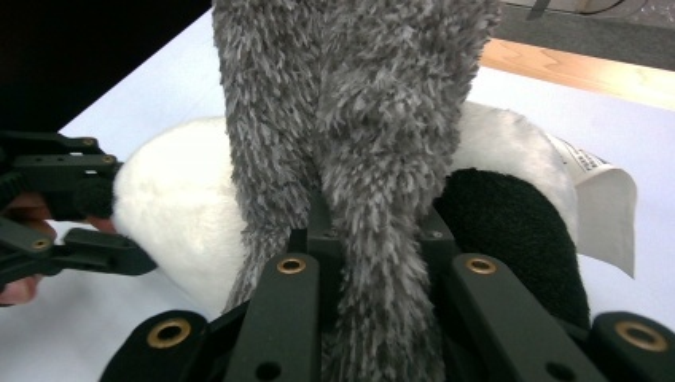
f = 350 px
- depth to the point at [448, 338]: 7.1 centimetres
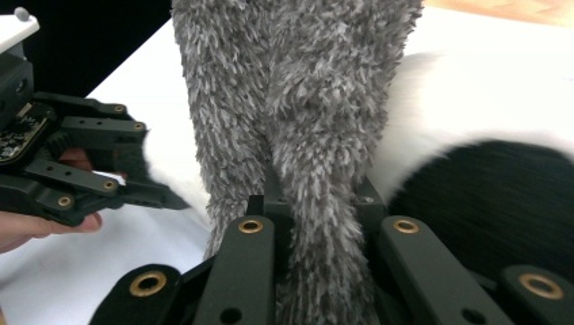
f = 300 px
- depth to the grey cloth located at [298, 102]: 8.3 centimetres
